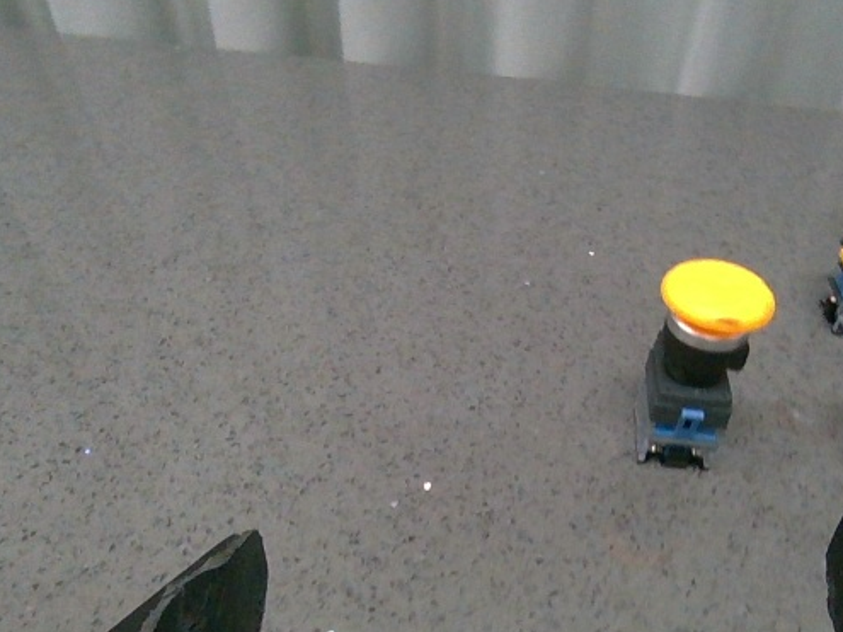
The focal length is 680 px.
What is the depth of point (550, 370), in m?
0.329
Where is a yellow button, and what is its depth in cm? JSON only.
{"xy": [714, 295], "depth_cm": 24.6}
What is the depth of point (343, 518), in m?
0.254
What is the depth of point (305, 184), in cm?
48.6
